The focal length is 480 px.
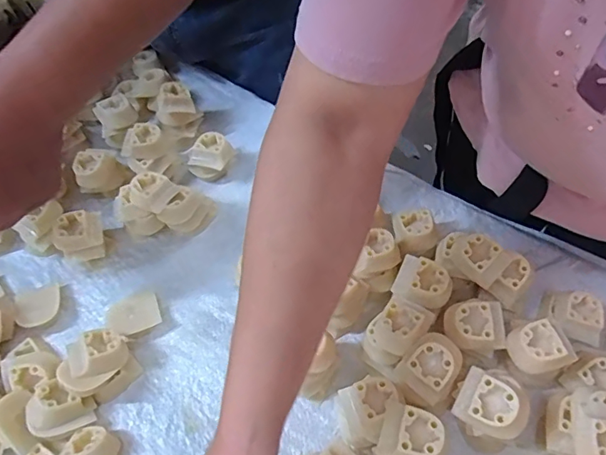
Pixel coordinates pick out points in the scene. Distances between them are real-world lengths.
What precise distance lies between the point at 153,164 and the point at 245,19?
193 millimetres

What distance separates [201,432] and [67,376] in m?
0.118

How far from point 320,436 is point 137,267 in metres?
0.244

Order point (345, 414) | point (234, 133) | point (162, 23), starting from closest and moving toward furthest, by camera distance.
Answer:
point (162, 23), point (345, 414), point (234, 133)

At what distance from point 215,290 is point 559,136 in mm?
325

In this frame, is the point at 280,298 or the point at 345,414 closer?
the point at 280,298

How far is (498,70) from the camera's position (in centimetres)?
30.4

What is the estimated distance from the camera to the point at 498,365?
40.7 centimetres

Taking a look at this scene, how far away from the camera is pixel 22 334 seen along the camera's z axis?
1.505 feet

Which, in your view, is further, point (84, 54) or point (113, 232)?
point (113, 232)

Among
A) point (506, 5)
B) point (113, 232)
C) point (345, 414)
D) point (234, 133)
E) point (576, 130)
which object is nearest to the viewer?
point (506, 5)

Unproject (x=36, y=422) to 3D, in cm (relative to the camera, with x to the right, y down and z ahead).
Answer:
(-21.3, 15.6, 39.3)

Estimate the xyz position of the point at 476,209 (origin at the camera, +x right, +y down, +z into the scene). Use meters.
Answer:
(0.185, -0.019, 0.499)

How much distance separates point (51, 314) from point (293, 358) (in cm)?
30.5

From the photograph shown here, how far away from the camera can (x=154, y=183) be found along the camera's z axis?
1.568 feet

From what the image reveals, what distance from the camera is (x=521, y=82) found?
0.290 meters

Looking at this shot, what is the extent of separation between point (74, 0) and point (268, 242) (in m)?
0.197

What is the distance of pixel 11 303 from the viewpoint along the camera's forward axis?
1.530 ft

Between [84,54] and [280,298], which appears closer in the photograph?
[280,298]

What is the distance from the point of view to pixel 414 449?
1.031 feet

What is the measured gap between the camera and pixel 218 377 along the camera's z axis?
16.77 inches

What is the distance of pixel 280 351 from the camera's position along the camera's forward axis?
26.2 cm

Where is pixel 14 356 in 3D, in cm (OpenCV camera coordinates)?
(-25.2, 11.3, 43.1)
